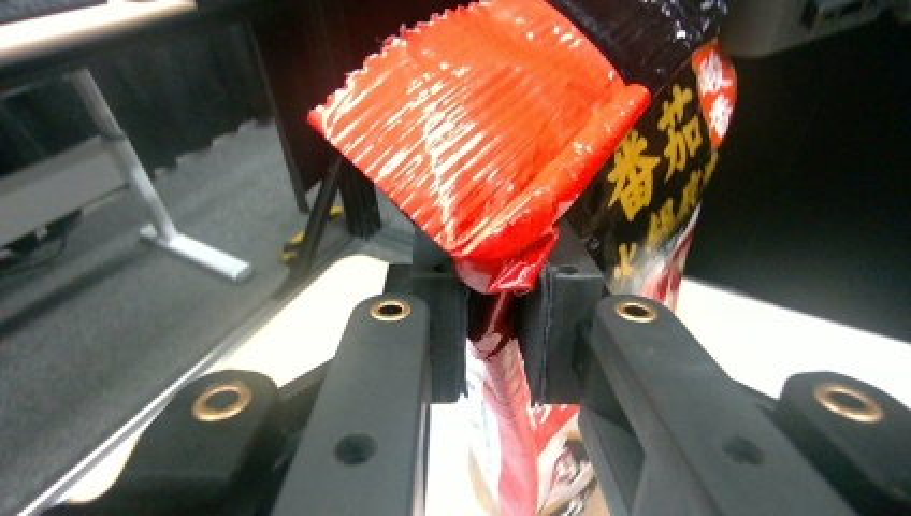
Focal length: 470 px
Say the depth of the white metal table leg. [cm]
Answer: 148.9 cm
